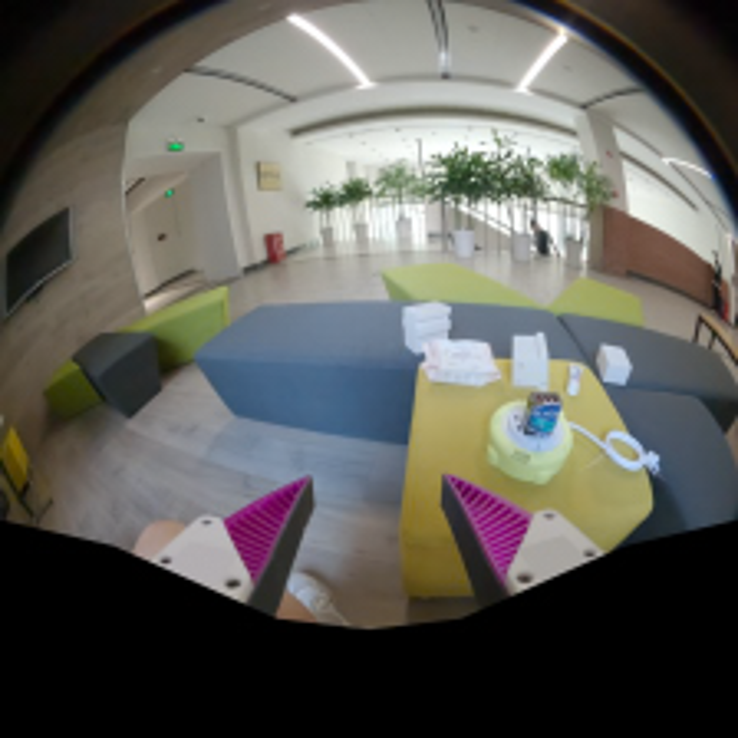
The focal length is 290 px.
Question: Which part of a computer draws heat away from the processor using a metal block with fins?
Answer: The heat sink

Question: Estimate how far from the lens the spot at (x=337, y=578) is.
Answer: 0.59 meters

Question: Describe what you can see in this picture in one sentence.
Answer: A gripper with two magenta-lined fingers faces a bright lobby with grey, green and yellow angular seats, a few white boxes and a round pale green object nearby, and a row of tall potted plants in the background.

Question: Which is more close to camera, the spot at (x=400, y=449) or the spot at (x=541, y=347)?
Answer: the spot at (x=541, y=347)

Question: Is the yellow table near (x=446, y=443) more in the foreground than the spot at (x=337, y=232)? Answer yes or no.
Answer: yes

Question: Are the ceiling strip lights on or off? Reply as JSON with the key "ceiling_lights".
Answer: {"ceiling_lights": "on"}

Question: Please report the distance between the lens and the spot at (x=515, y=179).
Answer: 3.02 meters

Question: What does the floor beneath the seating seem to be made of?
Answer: Wood or wood-look planks

